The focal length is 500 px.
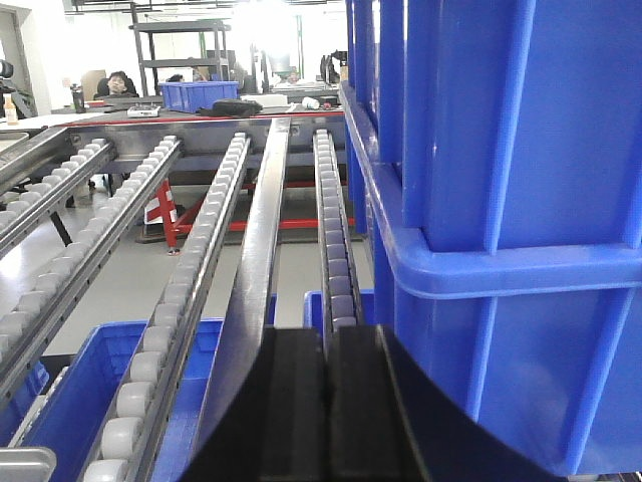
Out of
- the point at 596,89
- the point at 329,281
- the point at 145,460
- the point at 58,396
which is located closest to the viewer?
the point at 596,89

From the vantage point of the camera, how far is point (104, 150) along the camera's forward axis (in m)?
1.084

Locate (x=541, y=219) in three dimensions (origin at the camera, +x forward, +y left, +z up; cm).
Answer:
(24.0, -10.6, 0.2)

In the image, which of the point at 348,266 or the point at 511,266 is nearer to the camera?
the point at 511,266

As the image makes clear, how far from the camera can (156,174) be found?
96.5 centimetres

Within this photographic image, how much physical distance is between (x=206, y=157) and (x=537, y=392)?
1007 millimetres

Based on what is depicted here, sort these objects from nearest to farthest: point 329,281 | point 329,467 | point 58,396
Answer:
point 329,467
point 329,281
point 58,396

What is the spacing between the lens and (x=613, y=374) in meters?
0.269

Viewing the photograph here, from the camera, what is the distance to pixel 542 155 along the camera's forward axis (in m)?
0.228

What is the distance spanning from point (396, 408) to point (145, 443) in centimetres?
34.2

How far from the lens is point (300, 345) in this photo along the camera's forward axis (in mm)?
102

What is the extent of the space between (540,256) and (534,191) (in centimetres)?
3.1

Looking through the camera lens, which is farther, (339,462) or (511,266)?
(511,266)

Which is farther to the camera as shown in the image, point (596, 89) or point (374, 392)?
point (596, 89)

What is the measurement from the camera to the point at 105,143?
1.117 meters

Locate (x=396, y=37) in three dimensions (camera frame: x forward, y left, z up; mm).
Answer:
(334, -52, 126)

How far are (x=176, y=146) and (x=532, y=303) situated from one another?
0.980m

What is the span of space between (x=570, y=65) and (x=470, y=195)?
6.8cm

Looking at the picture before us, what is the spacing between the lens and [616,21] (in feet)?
0.669

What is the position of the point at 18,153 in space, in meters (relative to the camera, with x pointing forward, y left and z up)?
(1.023, 0.617, 0.146)

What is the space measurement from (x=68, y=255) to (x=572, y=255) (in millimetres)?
604

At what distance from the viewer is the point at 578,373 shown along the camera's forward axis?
0.276m

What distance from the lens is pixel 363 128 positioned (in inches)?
18.71
